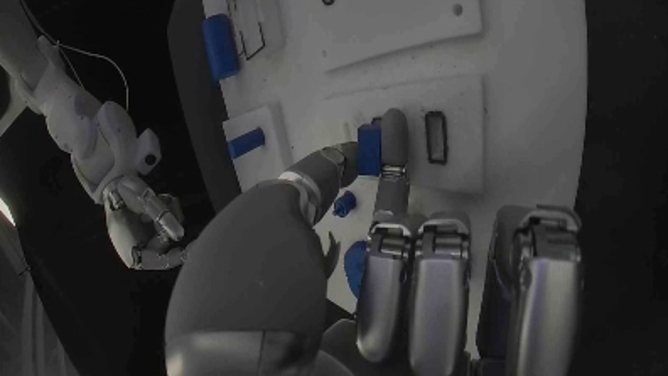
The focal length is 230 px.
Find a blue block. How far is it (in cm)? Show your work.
Pixel: (220, 51)
Endpoints: (213, 15), (226, 76)
Size in pixels = √((226 - 213)² + (76 - 15)²) = 62 px
Actual size ≈ 5.8 cm
Distance = focal length × actual size / size in pixels = 230 × 5.8 / 62 = 21.5 cm
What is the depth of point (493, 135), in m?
0.100
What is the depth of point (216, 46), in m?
0.203
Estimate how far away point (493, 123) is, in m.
0.098
